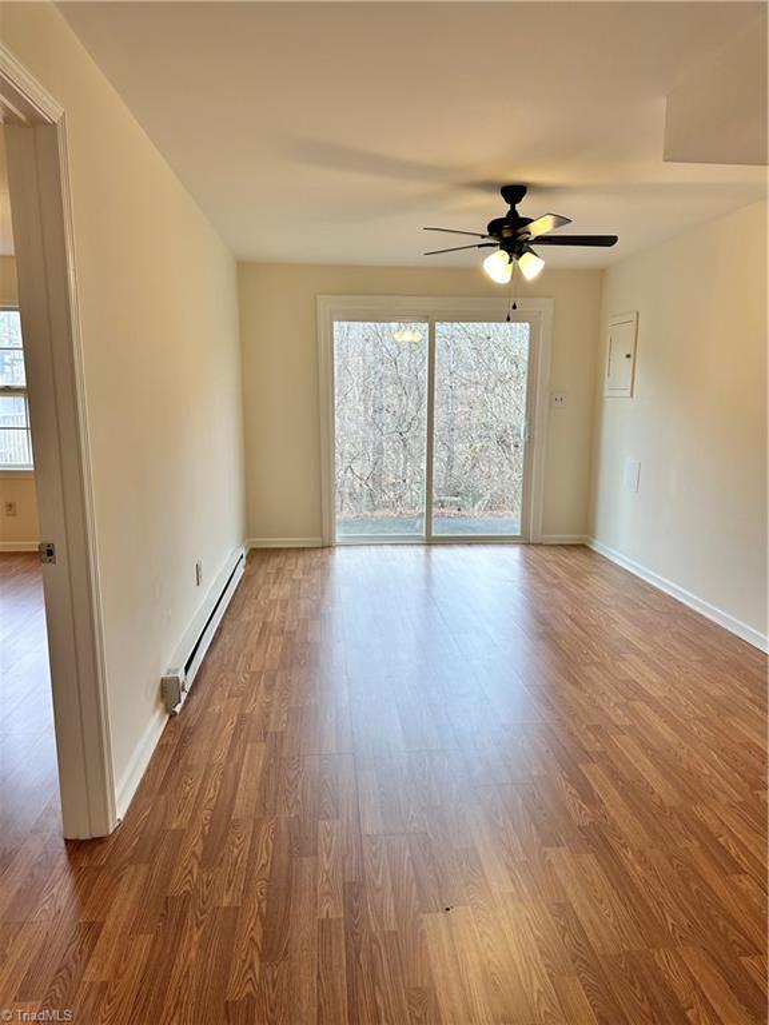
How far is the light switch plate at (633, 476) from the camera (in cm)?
467.6
